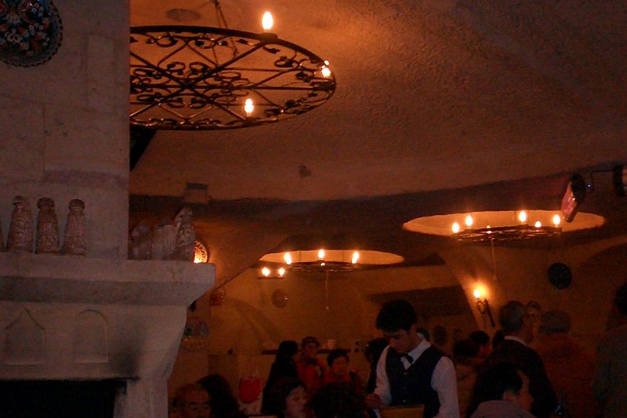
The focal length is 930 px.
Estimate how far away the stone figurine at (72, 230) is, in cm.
318.5
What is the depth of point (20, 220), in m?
3.05
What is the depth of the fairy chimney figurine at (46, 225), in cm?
311.0
